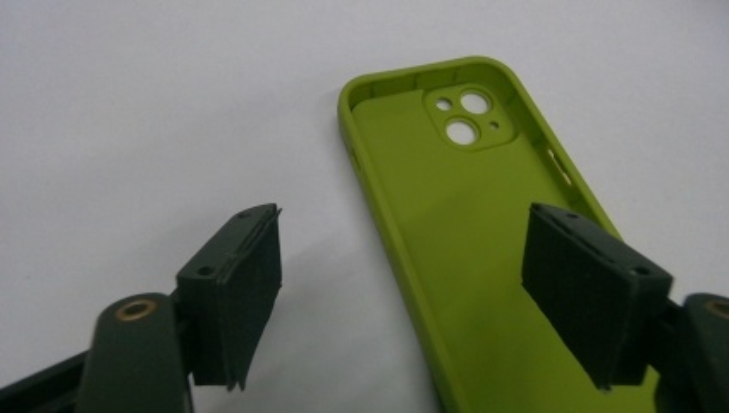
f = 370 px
From the camera's point of view, which is nearer: point (385, 73) or point (40, 277)?
(A) point (385, 73)
(B) point (40, 277)
(B)

Which is farther out, point (709, 164) or point (329, 288)?
(A) point (329, 288)
(B) point (709, 164)
(B)

point (220, 219) further than 7 cm from cam
(A) No
(B) Yes
(B)

How far into the scene is point (616, 160), counting from the camera?
(A) 29.5 cm
(B) 15.3 cm
(B)

How far are point (143, 133) and point (220, 219) from each other?
(A) 4.7 cm
(B) 9.9 cm
(A)

